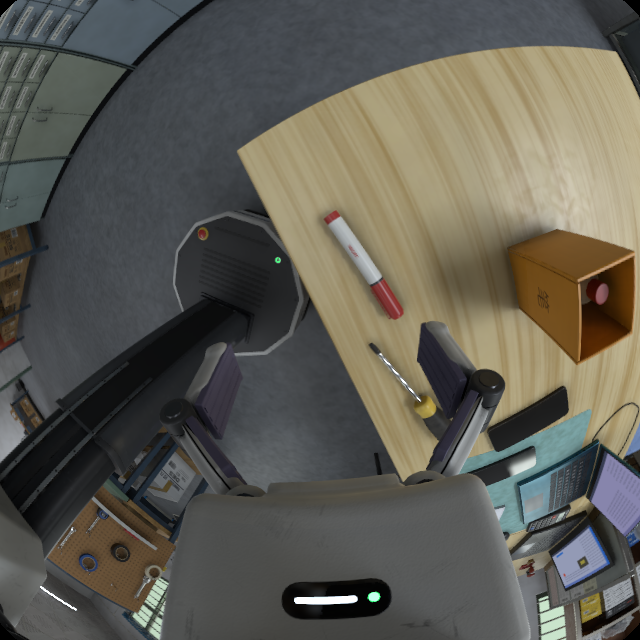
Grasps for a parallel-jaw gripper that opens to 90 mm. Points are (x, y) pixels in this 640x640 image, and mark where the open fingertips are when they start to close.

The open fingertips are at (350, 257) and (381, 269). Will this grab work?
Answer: No

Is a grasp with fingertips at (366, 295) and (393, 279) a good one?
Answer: Yes

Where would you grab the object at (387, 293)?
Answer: [[352, 273], [381, 255]]

